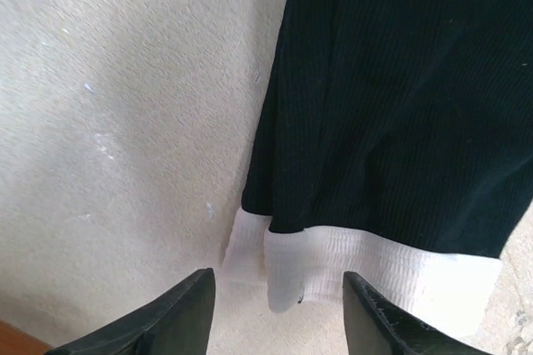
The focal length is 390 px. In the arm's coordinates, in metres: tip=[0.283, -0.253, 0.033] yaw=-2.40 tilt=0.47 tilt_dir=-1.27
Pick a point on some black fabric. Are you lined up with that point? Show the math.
Black fabric: at (429, 93)
Going straight down, the gripper lands at: (274, 266)
Gap right in the picture: about 0.062 m
Gap up in the picture: about 0.065 m
Picture right, in the arm's axes = (cos(yaw), sin(yaw)) = (cos(-2.40), sin(-2.40)) = (-0.737, -0.675)
Picture up, in the arm's axes = (-sin(yaw), cos(yaw)) = (0.675, -0.737)
Move = gap right * picture right + gap up * picture up = 0.062 * (-0.737, -0.675) + 0.065 * (0.675, -0.737) = (-0.002, -0.090) m
Goal = tip + move = (0.283, -0.253) + (-0.002, -0.090) = (0.281, -0.343) m
Length of the move = sqrt((-0.002)^2 + (-0.090)^2) = 0.090 m
Lined up (within 0.02 m)? 0.090 >= 0.02, so no
